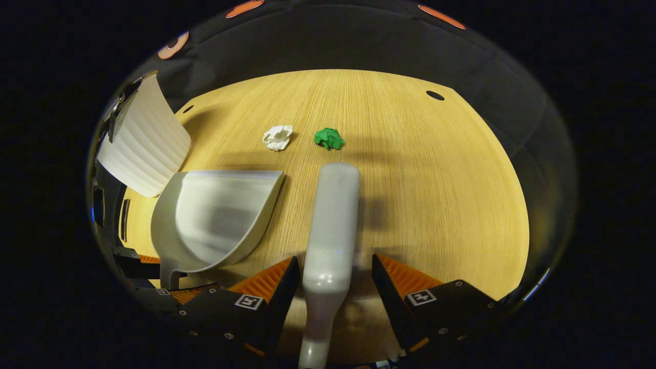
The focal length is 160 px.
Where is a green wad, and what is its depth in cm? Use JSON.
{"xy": [329, 138], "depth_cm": 20.3}
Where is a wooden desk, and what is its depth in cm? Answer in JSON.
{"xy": [435, 179], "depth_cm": 18.2}
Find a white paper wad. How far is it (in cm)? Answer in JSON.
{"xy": [277, 137], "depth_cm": 20.1}
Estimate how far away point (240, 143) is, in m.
0.230
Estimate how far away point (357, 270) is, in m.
0.141
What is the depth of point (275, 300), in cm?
7.7
